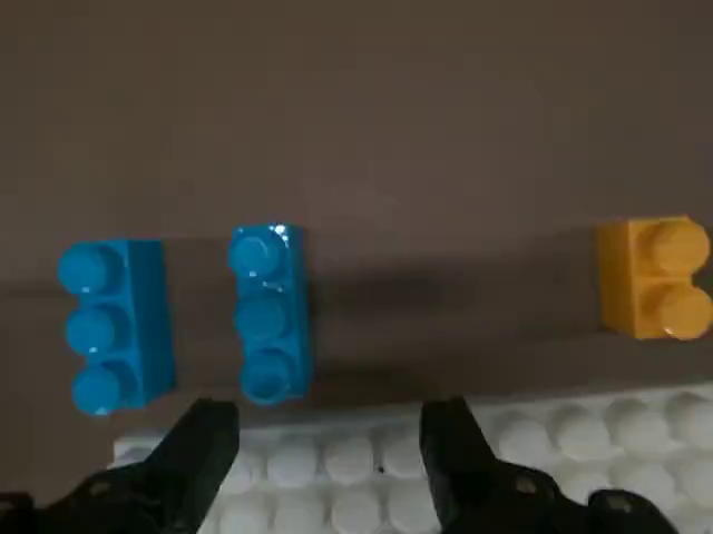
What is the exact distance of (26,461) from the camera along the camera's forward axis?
0.923 ft

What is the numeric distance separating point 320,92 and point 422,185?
84mm

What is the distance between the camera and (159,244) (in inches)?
10.54

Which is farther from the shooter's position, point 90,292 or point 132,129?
point 132,129

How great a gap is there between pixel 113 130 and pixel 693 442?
14.98 inches

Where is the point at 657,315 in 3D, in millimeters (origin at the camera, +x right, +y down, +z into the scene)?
(148, 22, 212)

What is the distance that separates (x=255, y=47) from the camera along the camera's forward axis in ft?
0.855

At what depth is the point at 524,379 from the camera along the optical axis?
0.265 m

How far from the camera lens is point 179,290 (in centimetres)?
27.1

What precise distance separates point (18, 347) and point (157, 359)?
10.5 cm

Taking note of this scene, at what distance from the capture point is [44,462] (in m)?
0.281

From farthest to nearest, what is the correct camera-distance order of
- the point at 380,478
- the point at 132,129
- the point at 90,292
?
the point at 132,129 → the point at 380,478 → the point at 90,292

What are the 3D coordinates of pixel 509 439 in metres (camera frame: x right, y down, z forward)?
(0.081, 0.091, 0.231)

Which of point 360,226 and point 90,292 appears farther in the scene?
point 360,226

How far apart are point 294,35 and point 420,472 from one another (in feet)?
0.867

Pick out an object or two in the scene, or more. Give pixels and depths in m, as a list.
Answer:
- orange block (655, 276): 0.217 m

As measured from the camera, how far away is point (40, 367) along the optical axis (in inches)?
10.93

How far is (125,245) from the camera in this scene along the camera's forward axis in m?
0.233
